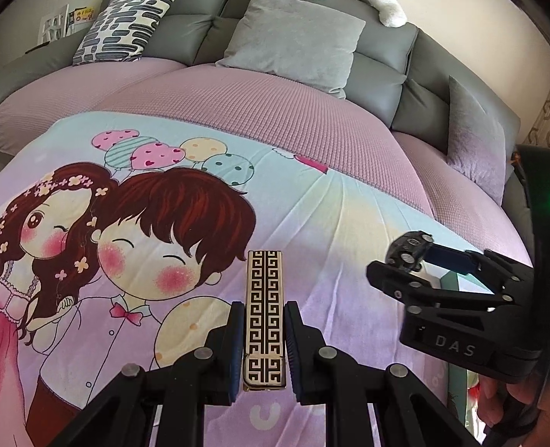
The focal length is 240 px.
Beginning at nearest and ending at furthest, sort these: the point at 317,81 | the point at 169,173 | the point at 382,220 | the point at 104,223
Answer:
the point at 104,223 → the point at 169,173 → the point at 382,220 → the point at 317,81

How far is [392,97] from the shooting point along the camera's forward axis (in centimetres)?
74.1

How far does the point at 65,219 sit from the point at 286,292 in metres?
0.214

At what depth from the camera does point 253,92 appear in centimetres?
47.3

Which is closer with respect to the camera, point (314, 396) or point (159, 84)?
point (314, 396)

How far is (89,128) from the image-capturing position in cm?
25.2

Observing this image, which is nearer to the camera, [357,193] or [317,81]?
[357,193]

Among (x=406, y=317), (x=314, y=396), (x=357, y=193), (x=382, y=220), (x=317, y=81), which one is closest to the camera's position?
(x=314, y=396)

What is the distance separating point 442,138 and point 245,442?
1039mm

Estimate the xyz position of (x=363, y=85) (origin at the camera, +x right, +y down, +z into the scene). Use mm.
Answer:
(320, -505, 706)

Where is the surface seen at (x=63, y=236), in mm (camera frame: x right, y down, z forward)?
(-184, 5, 145)

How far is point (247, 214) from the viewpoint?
0.220 m

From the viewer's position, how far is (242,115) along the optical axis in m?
0.388

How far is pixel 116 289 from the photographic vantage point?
0.473 ft

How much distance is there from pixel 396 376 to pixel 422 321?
4.1cm

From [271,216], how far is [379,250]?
127 millimetres

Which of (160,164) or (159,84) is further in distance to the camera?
(159,84)

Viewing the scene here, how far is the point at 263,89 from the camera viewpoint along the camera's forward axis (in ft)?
1.648

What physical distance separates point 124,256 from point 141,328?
2.38 inches

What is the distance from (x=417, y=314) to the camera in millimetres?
90

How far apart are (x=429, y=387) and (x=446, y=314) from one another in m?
0.148

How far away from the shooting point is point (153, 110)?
1.155ft

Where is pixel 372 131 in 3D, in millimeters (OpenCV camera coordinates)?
(252, -242, 545)
